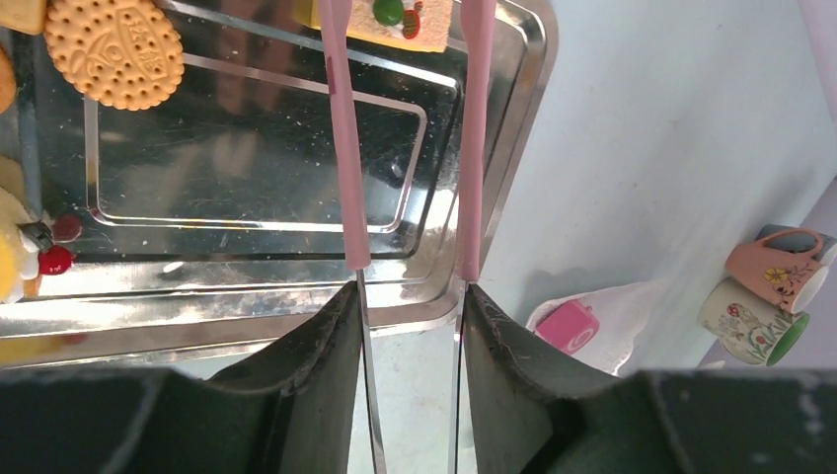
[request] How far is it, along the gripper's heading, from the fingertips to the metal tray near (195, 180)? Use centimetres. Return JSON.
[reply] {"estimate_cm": 8.8}
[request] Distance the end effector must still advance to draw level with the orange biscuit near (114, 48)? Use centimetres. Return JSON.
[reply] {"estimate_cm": 9.3}
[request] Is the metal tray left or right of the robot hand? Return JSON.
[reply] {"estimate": "left"}
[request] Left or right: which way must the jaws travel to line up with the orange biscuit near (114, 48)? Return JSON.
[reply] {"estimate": "left"}
